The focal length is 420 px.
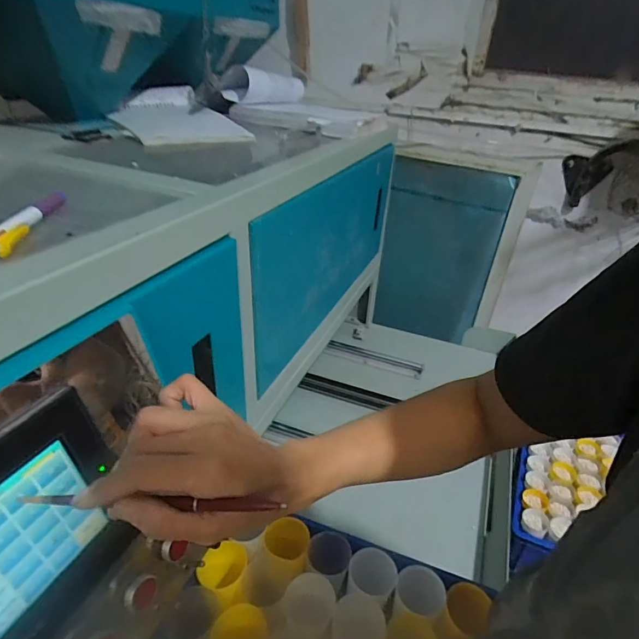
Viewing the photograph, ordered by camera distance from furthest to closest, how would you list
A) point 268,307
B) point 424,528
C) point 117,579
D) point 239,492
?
point 424,528
point 268,307
point 117,579
point 239,492

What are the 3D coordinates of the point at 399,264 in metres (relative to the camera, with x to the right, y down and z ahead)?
(0.283, -0.189, 1.448)

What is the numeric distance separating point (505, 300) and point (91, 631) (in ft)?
4.592

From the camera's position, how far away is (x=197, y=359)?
468 mm

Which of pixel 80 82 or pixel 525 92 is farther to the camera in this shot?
pixel 525 92

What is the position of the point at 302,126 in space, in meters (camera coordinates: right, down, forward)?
(-0.030, -0.373, 0.830)

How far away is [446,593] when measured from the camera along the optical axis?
1.634ft

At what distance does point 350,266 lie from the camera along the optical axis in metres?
0.949

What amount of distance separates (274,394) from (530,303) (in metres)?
1.027

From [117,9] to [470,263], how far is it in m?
1.200

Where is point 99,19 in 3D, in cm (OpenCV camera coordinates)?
(-29.4, -40.4, 60.2)

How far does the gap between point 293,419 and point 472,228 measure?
2.874 feet

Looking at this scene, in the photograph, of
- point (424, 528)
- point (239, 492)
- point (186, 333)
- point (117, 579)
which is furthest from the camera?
point (424, 528)

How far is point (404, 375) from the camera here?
110.0 centimetres

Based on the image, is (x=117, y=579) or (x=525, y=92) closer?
(x=117, y=579)

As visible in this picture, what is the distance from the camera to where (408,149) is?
1354 millimetres

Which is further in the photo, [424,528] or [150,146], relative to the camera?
[424,528]

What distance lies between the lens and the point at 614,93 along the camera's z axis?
47.00 inches

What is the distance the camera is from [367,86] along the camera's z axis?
1.302 metres

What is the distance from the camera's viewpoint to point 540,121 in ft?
4.151

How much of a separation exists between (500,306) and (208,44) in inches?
44.50

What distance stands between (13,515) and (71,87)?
25.47 inches

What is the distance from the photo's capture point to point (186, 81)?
81.0cm
